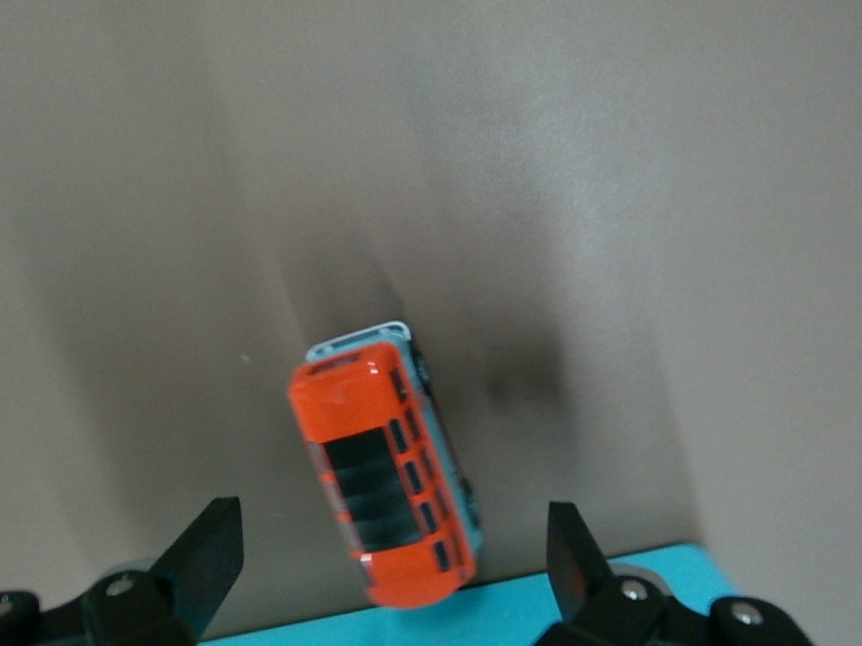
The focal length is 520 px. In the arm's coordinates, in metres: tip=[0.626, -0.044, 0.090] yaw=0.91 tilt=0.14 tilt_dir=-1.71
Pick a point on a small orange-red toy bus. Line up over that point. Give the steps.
Small orange-red toy bus: pixel (396, 490)
Where the gripper would land: (415, 465)
Offset right in the image ≈ -0.008 m
Offset up in the image ≈ -0.010 m
Image right, in the arm's axes = (cos(yaw), sin(yaw)) = (cos(0.91), sin(0.91)) = (0.614, 0.790)
Image up, in the arm's axes = (-sin(yaw), cos(yaw)) = (-0.790, 0.614)
Move = offset right × image right + offset up × image up = -0.008 × (0.614, 0.790) + (-0.010) × (-0.790, 0.614) = (0.003, -0.012) m
New position = tip + move = (0.626, -0.044) + (0.003, -0.012) = (0.629, -0.056) m
Length of the move = √(0.003² + (-0.012)²) = 0.012 m
Lined up already (within 0.02 m)? 0.012 < 0.02, so yes
